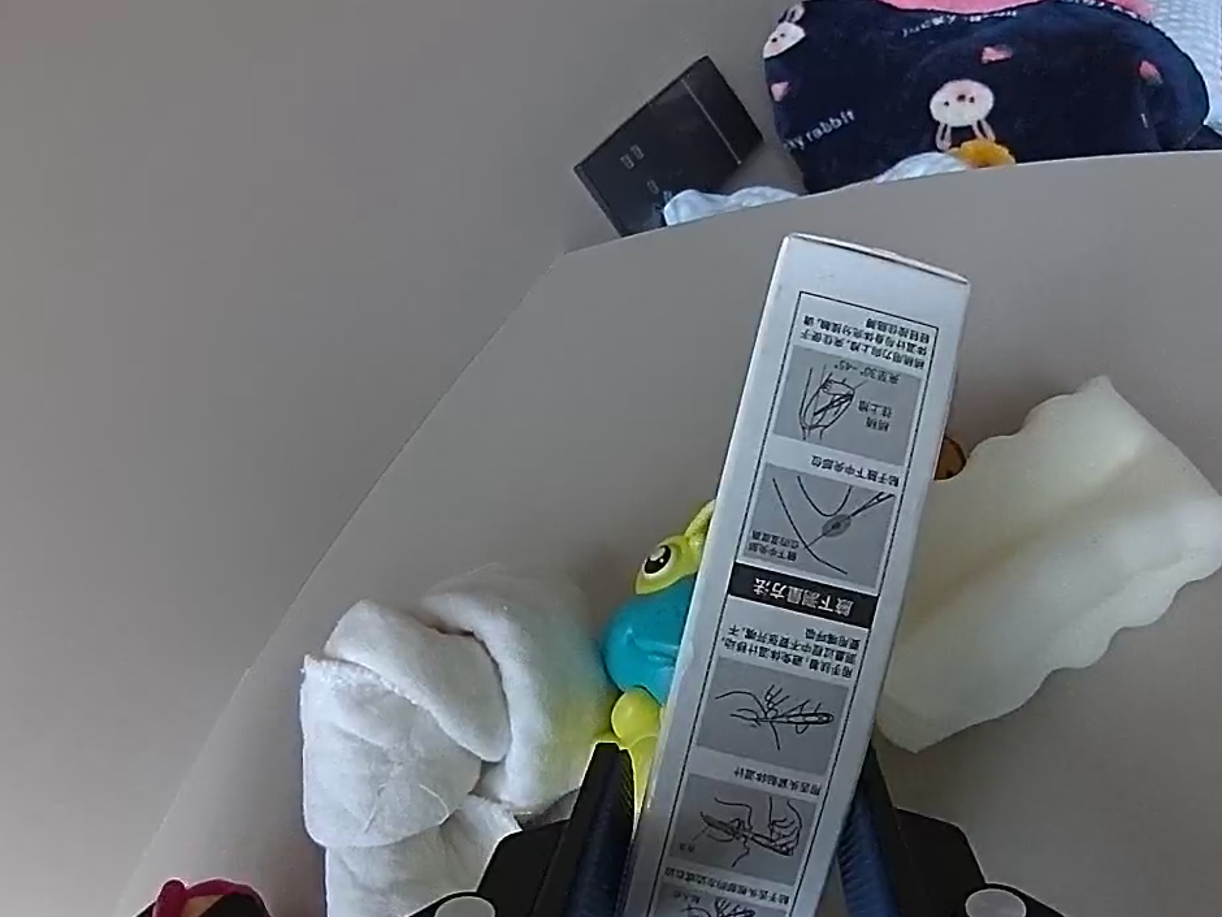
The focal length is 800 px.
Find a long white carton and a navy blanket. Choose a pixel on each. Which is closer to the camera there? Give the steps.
Long white carton: pixel (843, 412), depth ≈ 9.9 cm
Navy blanket: pixel (871, 83), depth ≈ 46.3 cm
Comparison: 9.9 < 46.3
Answer: long white carton
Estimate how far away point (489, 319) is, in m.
0.439
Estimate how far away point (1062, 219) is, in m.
0.246
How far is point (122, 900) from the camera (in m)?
0.293
